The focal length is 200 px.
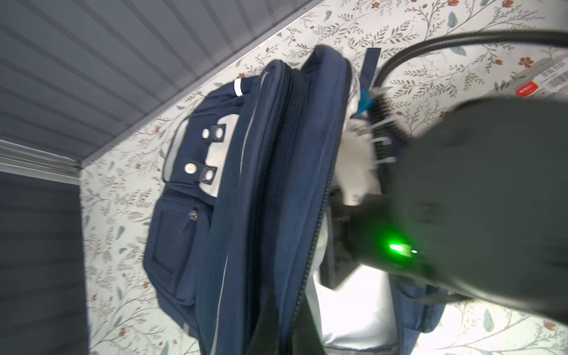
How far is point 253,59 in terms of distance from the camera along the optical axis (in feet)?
1.468

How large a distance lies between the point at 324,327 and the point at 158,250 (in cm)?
28.0

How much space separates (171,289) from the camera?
0.309 m

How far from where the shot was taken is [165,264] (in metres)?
0.320

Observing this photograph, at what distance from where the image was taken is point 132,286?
15.85 inches

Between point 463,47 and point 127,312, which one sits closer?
point 463,47

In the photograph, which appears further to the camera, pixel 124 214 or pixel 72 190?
pixel 72 190

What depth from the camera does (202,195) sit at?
0.334 metres

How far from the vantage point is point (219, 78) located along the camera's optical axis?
1.523 feet

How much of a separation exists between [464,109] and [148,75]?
1.858 ft

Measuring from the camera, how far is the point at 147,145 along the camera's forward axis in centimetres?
48.1

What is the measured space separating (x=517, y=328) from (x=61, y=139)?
2.968ft

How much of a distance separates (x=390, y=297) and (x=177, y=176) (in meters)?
0.377

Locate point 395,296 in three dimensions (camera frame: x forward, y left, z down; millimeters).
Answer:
(226, -127, 127)

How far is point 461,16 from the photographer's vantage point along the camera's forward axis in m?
0.336

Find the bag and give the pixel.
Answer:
(277, 184)

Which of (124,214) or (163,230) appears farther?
(124,214)

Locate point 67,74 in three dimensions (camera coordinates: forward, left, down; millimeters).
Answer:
(389, 423, -186)
